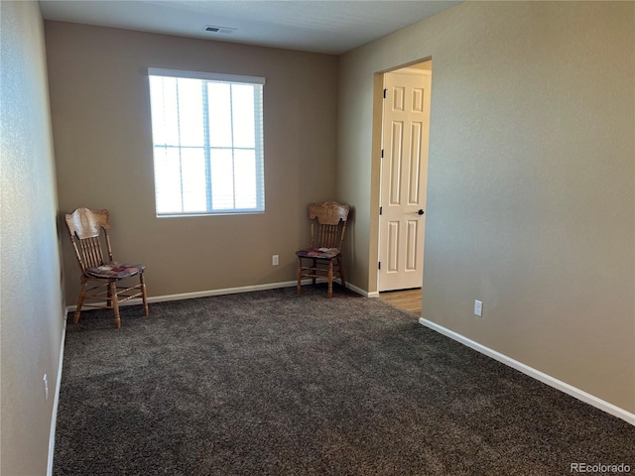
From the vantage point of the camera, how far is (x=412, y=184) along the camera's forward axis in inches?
188

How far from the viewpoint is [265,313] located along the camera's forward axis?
412cm

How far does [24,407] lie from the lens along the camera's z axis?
1.49 m

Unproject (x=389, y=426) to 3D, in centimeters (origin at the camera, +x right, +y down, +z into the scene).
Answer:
(38, 101, 232)

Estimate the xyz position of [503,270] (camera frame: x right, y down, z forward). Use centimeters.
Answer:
(130, 23, 305)

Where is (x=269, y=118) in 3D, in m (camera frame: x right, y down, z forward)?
(-0.52, -1.30, 4.71)

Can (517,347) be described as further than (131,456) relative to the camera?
Yes

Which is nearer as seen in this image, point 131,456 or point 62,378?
point 131,456

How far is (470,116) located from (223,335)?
259 centimetres

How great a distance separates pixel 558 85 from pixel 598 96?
0.27 m

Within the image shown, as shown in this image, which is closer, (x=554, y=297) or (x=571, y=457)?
(x=571, y=457)

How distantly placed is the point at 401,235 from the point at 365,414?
8.75ft

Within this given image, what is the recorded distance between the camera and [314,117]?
4.93 metres

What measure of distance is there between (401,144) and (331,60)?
1.27 meters

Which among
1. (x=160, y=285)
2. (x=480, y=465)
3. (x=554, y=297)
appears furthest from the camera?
(x=160, y=285)

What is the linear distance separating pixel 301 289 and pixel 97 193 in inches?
90.0

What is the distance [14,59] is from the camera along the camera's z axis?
1936mm

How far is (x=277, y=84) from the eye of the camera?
4699 mm

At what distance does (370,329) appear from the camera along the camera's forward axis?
3725mm

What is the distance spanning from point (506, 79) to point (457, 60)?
1.70 feet

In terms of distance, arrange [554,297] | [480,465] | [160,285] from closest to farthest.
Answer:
1. [480,465]
2. [554,297]
3. [160,285]

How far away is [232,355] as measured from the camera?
3205mm

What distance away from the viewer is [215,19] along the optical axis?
12.1ft
